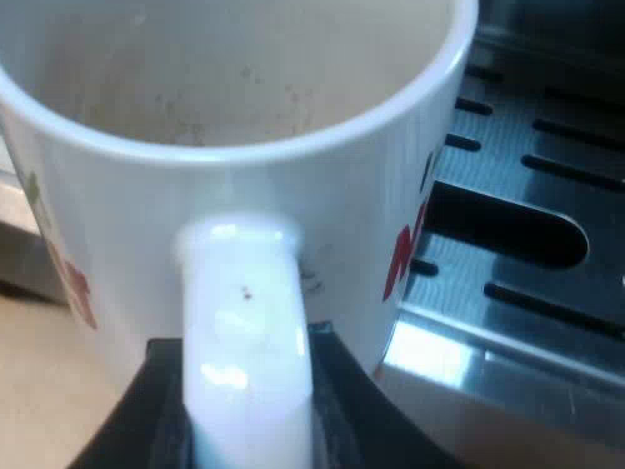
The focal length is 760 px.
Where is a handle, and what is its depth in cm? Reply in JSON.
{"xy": [245, 335], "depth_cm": 9.8}
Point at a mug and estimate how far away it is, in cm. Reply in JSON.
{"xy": [220, 84], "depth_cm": 18.5}
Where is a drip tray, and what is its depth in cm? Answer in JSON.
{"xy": [504, 365], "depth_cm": 19.0}
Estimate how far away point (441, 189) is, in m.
0.223
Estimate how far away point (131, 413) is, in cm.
8.7
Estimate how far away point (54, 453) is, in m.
0.234
